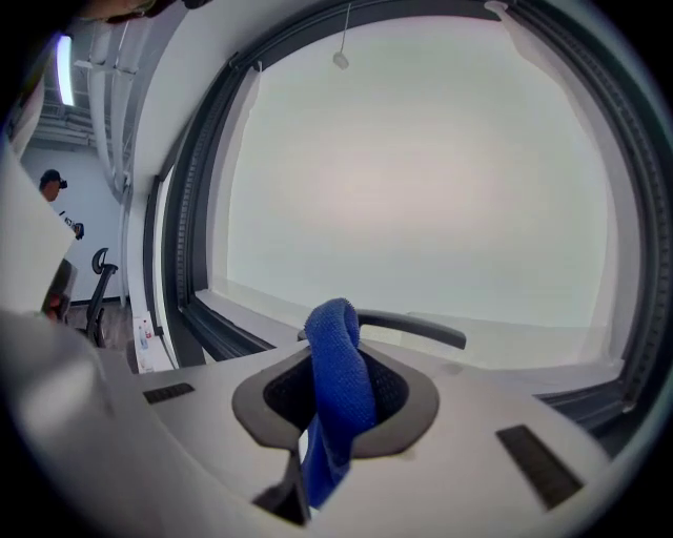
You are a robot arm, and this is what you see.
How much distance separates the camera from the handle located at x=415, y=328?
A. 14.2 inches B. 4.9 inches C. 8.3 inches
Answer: B
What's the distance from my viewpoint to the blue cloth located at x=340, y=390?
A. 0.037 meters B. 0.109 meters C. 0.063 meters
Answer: C
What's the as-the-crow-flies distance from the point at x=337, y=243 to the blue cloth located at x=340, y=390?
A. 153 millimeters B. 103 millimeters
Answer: A
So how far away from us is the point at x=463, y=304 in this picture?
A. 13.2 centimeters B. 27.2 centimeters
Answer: A
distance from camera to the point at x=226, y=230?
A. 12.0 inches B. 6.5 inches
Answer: A
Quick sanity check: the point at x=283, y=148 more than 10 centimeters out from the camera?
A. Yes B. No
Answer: A
